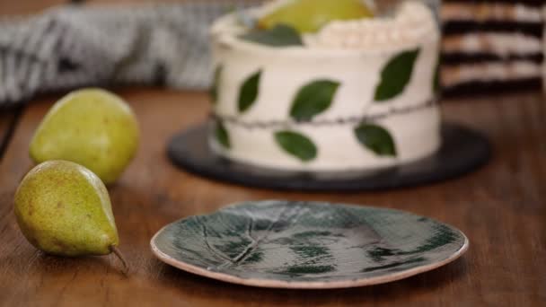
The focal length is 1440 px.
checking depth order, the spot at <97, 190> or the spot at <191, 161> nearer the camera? the spot at <97, 190>
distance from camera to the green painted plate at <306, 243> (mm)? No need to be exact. ~919 mm
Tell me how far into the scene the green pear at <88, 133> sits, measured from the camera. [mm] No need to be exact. ~1044 mm
